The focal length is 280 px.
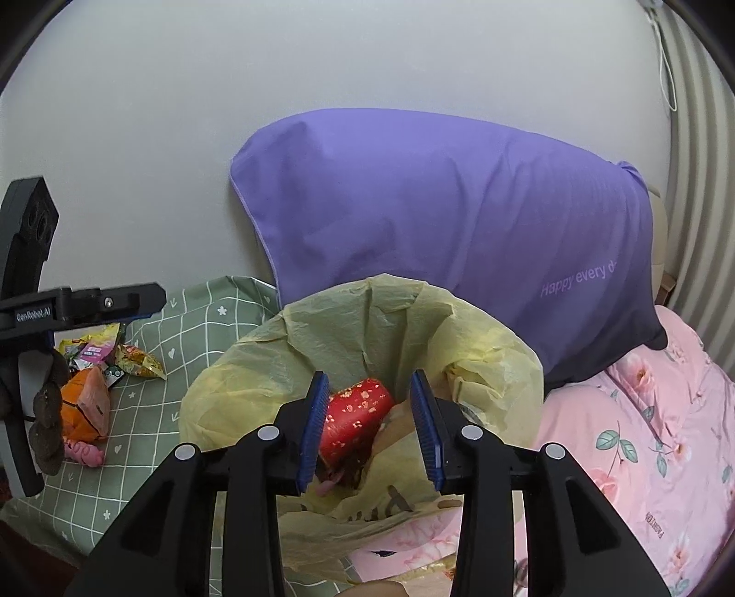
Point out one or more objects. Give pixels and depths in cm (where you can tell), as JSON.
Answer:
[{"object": "purple pillow", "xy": [460, 230], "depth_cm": 32.5}, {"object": "yellow trash bag", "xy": [377, 322], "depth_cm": 25.2}, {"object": "orange packet", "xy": [85, 409]}]

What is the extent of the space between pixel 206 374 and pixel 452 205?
0.316 meters

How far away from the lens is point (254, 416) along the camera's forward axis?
194 mm

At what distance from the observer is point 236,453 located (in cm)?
6.5

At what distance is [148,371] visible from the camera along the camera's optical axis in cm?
30.8

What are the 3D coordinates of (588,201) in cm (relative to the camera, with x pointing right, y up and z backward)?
(43.8, 21.2, -40.6)

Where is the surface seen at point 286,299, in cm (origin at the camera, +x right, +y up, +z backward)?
(-10.1, 1.2, -34.7)

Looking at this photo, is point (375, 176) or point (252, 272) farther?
point (252, 272)

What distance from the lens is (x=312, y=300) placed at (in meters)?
0.259

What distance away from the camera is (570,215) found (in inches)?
15.51

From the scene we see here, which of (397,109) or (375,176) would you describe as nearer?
(375,176)

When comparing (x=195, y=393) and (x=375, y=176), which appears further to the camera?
(x=375, y=176)

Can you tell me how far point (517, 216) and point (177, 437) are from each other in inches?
21.12

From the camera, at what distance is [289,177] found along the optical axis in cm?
32.0

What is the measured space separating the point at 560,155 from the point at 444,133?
0.281 metres

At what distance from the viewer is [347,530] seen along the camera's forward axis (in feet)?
0.349

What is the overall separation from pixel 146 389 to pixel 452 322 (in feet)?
1.364

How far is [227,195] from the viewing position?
14.46 inches
